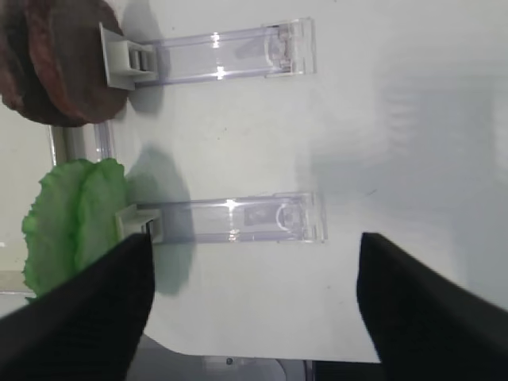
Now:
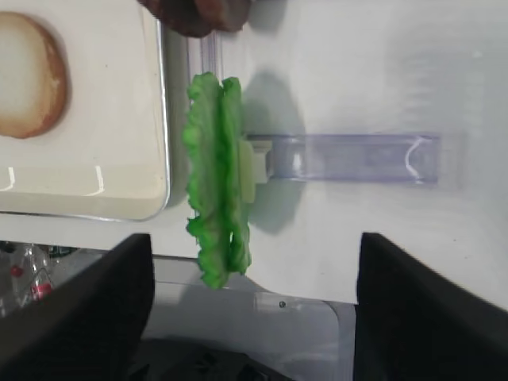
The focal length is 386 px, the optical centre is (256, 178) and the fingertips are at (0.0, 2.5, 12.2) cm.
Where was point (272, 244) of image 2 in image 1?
[171, 305]
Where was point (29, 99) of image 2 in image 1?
out of view
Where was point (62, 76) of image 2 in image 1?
out of view
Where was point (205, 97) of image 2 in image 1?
[56, 185]
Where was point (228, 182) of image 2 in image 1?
[76, 258]
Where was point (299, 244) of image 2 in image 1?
[196, 304]
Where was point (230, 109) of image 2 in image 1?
[92, 191]
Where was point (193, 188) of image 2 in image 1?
[28, 270]
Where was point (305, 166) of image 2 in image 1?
[192, 230]
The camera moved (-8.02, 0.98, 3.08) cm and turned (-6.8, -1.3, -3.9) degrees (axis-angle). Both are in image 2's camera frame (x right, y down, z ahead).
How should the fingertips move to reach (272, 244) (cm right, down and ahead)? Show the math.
Same point in image 1: (171, 305)
Lens distortion: small
With the camera's turn undone = (171, 305) rotated by (6.8, 1.3, 3.9) degrees = (176, 250)
Disparity in x = 176 - 272 = -96 px
Pixels from centre = 176 - 256 = -80 px
Depth = (focal length × move right - pixels from centre × move ahead) / disparity = (386 × (-8.02) - (-80) × 3.08) / (-96) = (-3095.72 - (-246.4)) / (-96) = -2849.32 / (-96) = 29.7 cm
Right of the camera = (x - centre x) × depth / focal length = (272 - 256) × 29.7 / 386 = 1.2 cm
Down from the camera = (y - centre y) × depth / focal length = (244 - 178) × 29.7 / 386 = 5.1 cm
Offset = (right, down, depth) - fingertips = (1.2, 5.1, 29.7) - (0.0, 2.5, 12.2) = (1.2, 2.6, 17.5) cm
Between the fingers? no
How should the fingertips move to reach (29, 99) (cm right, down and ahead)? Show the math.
Same point in image 1: out of view, so can't triangulate
Estimated depth ≈ 29.3 cm
Right of the camera ≈ -17.0 cm
Down from the camera ≈ -5.9 cm
Offset = (right, down, depth) - fingertips = (-17.0, -5.9, 29.3) - (0.0, 2.5, 12.2) = (-17.0, -8.4, 17.1) cm
Between the fingers? no
